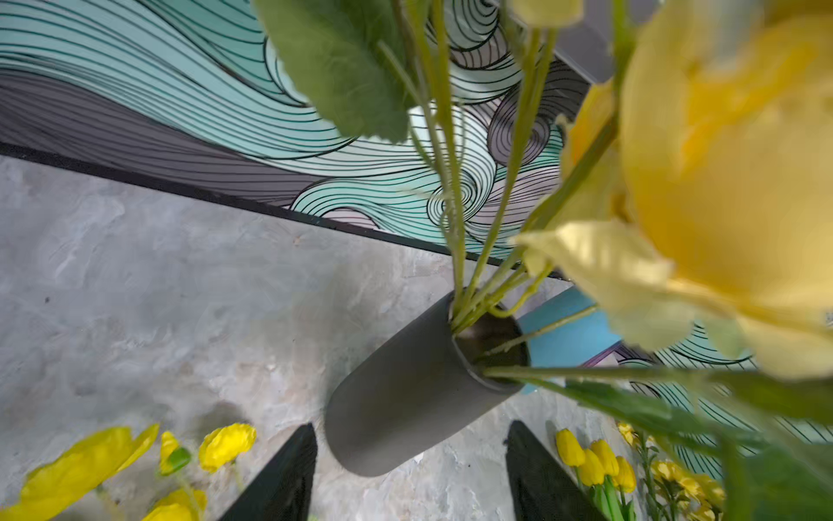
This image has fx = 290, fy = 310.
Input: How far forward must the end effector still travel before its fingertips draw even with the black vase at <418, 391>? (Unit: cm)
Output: Approximately 7.4 cm
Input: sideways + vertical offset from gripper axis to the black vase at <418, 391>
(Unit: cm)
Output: 0.4 cm right, 6.7 cm down
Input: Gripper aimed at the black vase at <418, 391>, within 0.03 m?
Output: No
